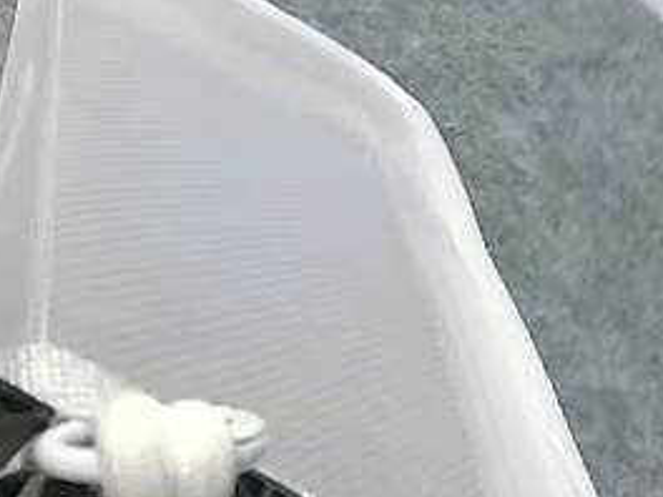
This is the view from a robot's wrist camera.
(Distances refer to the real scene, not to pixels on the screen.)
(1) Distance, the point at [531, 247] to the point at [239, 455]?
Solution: Estimated: 26.9 centimetres.
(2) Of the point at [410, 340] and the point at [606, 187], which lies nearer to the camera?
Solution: Closer: the point at [410, 340]
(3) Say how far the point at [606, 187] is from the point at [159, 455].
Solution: Just about 32.3 centimetres.
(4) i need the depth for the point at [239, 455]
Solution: I'd estimate 12.6 centimetres.
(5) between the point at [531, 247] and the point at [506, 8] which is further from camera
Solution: The farther one is the point at [506, 8].
